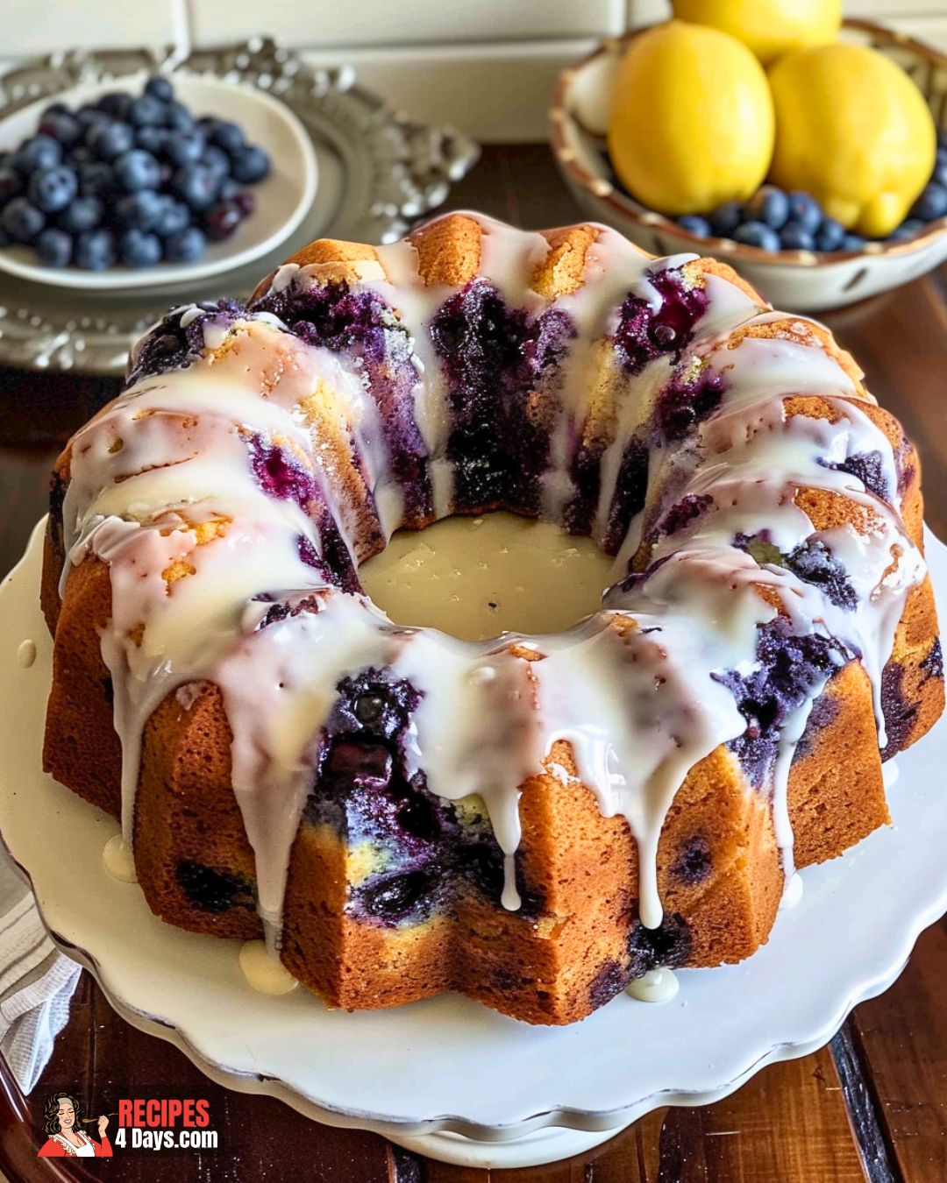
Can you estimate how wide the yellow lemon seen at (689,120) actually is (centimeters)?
6.3

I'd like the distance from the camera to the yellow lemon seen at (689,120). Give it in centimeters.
77.3

